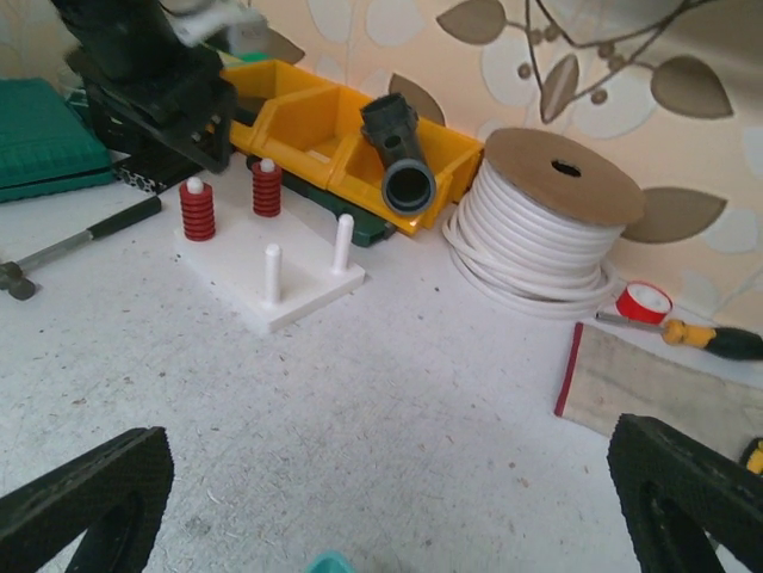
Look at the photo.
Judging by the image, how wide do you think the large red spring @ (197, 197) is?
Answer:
The large red spring @ (197, 197) is roughly 0.029 m across.
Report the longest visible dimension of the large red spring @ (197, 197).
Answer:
Tip to tip, the large red spring @ (197, 197) measures about 0.059 m.
